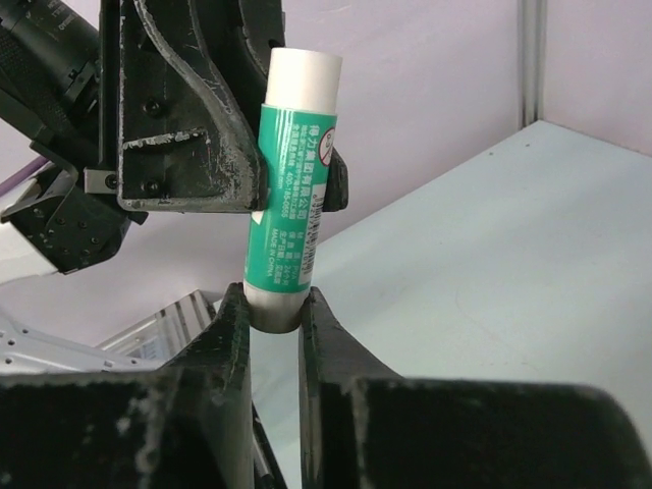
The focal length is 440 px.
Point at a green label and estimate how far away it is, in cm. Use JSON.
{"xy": [295, 134], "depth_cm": 10.4}
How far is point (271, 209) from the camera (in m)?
0.11
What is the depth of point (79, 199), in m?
0.26
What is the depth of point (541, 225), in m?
0.63
